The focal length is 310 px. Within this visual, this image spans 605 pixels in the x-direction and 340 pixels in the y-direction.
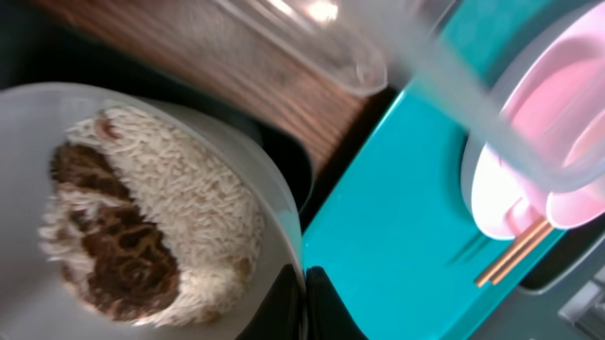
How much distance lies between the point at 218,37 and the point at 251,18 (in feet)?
0.051

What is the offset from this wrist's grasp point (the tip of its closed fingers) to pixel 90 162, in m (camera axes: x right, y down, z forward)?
(-0.079, -0.037, 0.019)

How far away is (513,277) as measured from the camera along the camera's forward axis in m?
0.337

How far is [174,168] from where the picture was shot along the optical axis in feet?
0.384

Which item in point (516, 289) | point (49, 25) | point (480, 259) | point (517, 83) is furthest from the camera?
point (516, 289)

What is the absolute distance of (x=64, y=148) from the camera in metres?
0.111

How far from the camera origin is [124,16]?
111 millimetres

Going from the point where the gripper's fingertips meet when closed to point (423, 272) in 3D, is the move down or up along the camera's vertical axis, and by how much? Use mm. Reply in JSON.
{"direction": "down", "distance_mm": 58}

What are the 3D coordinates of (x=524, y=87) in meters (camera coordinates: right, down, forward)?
(0.139, -0.053, 0.192)

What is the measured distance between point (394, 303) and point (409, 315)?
0.040 m

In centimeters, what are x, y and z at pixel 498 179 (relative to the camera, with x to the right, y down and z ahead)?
(15.3, 0.7, 23.9)

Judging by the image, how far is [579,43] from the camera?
0.195 m

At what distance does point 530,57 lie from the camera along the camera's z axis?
0.585ft

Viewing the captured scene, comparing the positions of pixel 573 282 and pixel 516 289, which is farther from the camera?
pixel 516 289

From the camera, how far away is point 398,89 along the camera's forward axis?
0.544ft

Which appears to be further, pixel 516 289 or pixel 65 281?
pixel 516 289

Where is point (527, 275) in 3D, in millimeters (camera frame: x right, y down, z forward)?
(257, 120, 348)

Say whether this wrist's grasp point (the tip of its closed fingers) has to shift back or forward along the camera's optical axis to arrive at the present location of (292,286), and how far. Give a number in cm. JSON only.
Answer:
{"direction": "back", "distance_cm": 1.8}

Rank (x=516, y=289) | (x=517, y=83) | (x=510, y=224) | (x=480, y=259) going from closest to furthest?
(x=517, y=83) < (x=510, y=224) < (x=480, y=259) < (x=516, y=289)

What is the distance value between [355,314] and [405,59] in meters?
0.214

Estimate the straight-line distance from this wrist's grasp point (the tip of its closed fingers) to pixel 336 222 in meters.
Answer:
0.109

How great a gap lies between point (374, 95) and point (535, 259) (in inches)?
11.83

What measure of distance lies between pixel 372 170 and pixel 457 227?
12.0 centimetres

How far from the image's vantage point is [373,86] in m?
0.160

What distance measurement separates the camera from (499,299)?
1.127ft

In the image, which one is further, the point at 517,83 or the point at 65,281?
the point at 517,83
